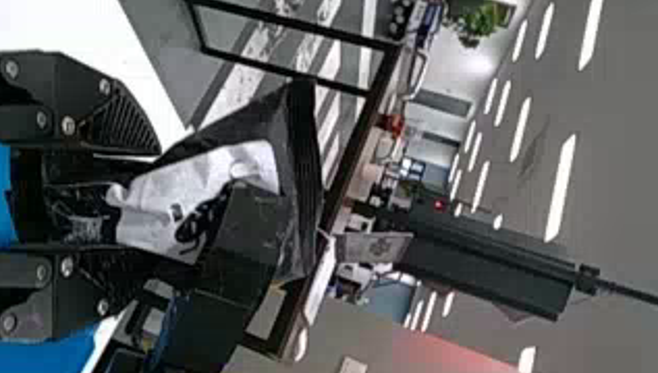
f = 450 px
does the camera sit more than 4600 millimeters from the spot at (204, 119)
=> No.
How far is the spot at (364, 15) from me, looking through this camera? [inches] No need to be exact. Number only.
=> 219
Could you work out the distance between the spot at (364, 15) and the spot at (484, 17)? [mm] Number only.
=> 4749
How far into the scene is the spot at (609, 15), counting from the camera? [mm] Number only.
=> 5409
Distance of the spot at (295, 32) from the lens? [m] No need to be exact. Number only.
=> 3.39
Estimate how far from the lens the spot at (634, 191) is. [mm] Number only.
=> 3491
